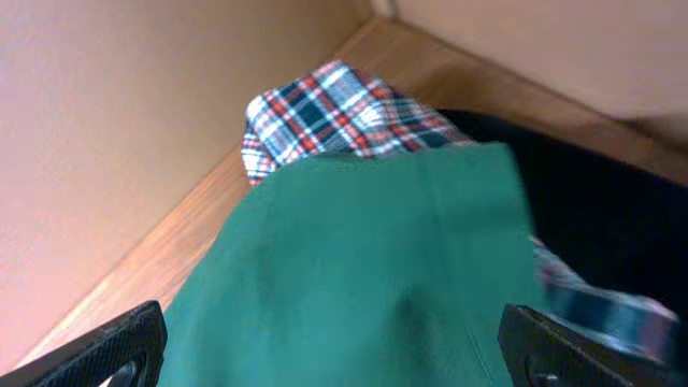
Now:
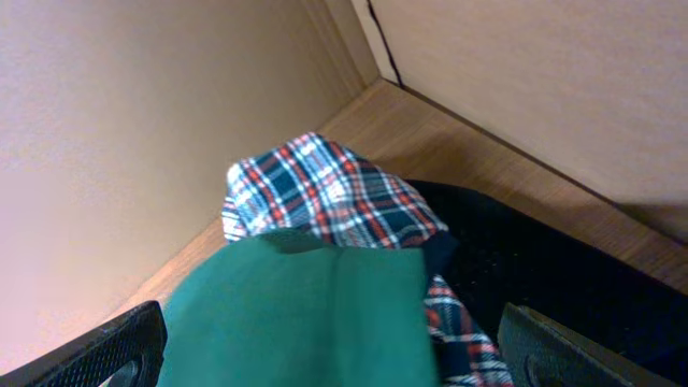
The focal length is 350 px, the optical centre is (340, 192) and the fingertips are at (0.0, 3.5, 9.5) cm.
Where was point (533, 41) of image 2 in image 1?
out of view
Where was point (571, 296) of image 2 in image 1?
[589, 200]
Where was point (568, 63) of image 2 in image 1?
out of view
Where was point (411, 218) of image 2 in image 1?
[446, 138]
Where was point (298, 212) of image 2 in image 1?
[331, 139]
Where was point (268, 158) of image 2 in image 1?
[292, 89]
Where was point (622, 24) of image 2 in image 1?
out of view
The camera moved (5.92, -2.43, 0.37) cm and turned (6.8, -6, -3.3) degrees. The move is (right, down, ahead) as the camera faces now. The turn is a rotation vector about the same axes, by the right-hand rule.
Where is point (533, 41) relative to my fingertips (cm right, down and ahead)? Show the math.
Match in image 1: out of view, so can't triangulate
Depth by eye ≈ 24.2 cm
Right of the camera ≈ 13.5 cm
Down from the camera ≈ -10.6 cm
Offset = (right, down, depth) − fingertips = (13.5, -10.6, 24.2) − (0.0, 3.5, 9.5) = (13.5, -14.1, 14.7) cm
Would closing now pinch that exact spot? no
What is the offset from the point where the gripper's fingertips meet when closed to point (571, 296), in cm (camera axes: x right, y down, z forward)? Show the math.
Match in image 1: (589, 200)
Lens distortion: small
Without the rotation = (589, 200) rotated by (-6.8, 6, 3.3) degrees = (650, 261)
Parallax in x = 650 − 571 = 79 px
Pixels from centre = 650 − 340 = 310 px
Depth = (focal length × move right − pixels from centre × move ahead) / parallax = (350 × 5.92 − 310 × 0.37) / 79 = (2072 − 114.7) / 79 = 1957.3 / 79 = 24.8 cm
Right of the camera ≈ 16.6 cm
Down from the camera ≈ 7.4 cm
Offset = (right, down, depth) − fingertips = (16.6, 7.4, 24.8) − (0.0, 3.5, 9.5) = (16.6, 3.9, 15.3) cm
Would closing now pinch that exact spot? no
